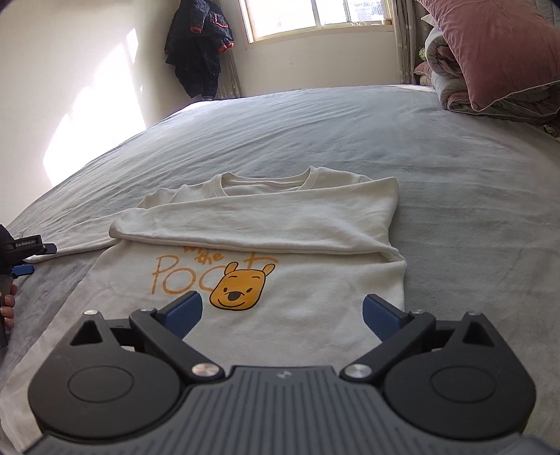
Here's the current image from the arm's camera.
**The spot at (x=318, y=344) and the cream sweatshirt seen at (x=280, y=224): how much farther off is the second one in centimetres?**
Roughly 11.2 cm.

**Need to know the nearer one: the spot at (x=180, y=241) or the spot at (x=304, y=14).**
The spot at (x=180, y=241).

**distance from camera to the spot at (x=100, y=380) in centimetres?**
Roughly 4.3 cm.

